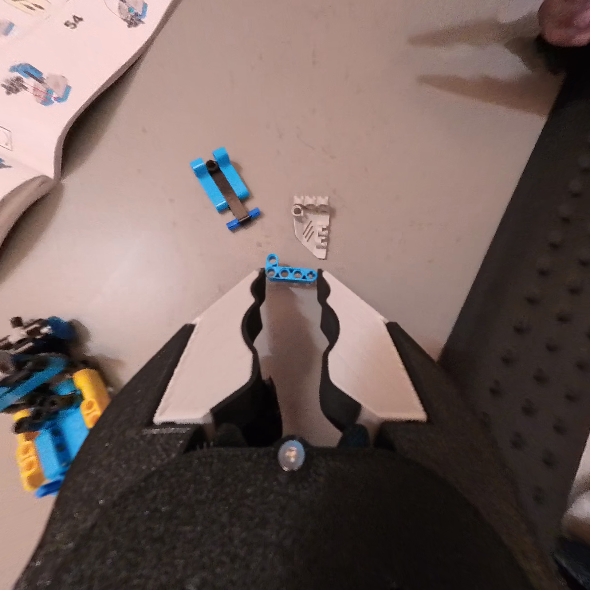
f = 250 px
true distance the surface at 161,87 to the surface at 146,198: 0.08 m
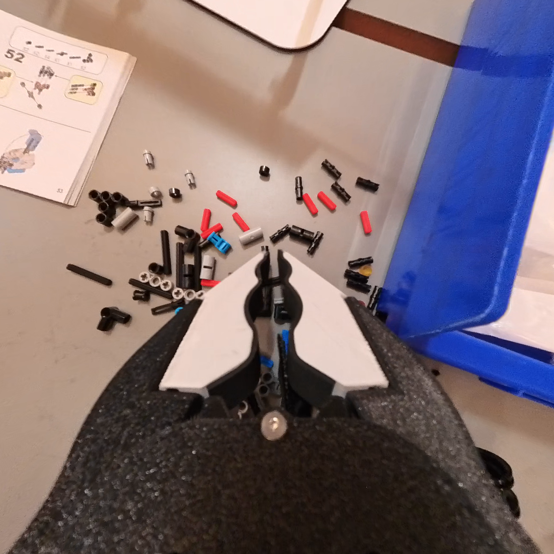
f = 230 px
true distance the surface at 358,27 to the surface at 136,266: 0.25 m
